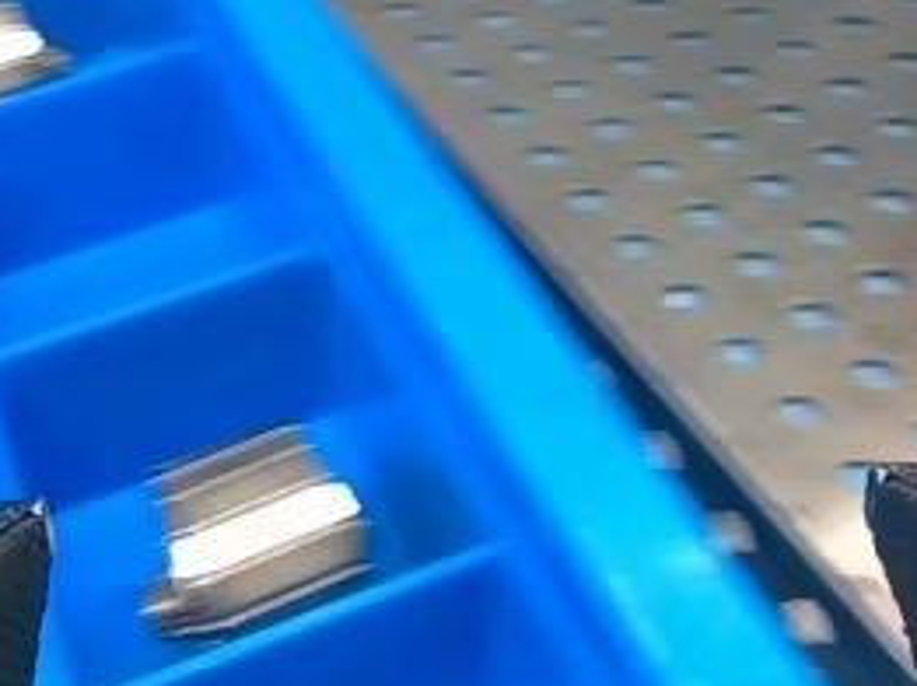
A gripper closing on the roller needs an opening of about 0.023 m.
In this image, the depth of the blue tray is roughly 0.158 m.
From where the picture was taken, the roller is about 0.160 m away.
